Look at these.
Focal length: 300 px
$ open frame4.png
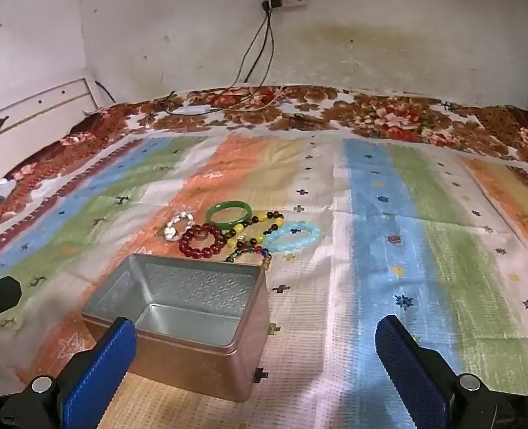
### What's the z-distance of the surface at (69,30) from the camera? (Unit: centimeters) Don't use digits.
one hundred three centimetres

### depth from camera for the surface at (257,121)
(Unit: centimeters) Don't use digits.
ninety-six centimetres

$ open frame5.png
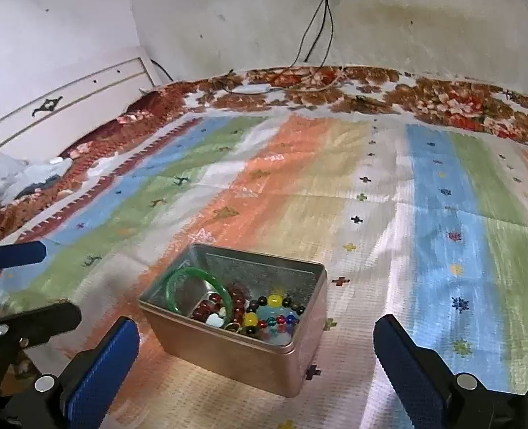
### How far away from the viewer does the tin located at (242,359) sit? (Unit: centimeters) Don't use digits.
twenty centimetres

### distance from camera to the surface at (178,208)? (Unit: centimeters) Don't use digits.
forty-eight centimetres

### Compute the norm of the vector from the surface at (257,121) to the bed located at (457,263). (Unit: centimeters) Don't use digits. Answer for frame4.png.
seventy-seven centimetres

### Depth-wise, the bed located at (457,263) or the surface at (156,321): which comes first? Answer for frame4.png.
the surface at (156,321)

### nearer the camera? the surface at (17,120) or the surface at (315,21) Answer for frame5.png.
the surface at (17,120)

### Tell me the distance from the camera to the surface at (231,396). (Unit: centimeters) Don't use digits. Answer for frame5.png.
twenty-two centimetres

